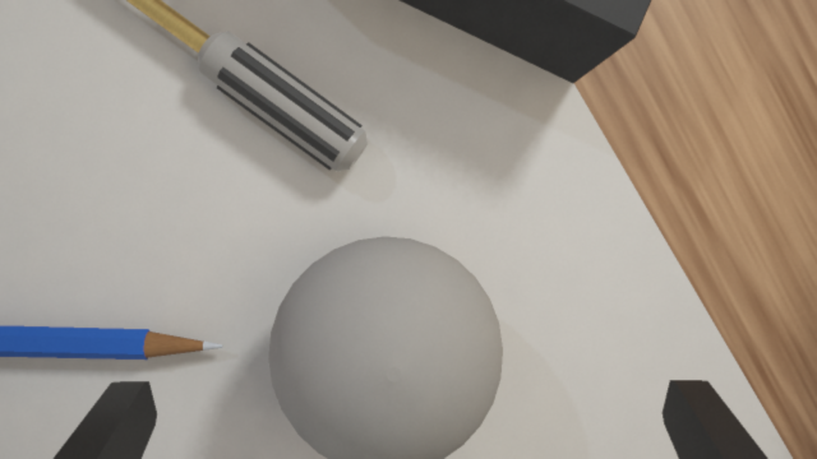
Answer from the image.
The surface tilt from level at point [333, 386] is 23 deg.
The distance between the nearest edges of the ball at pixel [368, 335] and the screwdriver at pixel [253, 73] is 0.028 m.
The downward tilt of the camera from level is 85 deg.
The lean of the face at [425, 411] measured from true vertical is 67 deg.
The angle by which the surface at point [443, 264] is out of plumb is 25 deg.
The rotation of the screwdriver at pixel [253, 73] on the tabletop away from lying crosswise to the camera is 36 deg.
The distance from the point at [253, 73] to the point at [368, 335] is 0.097 m.
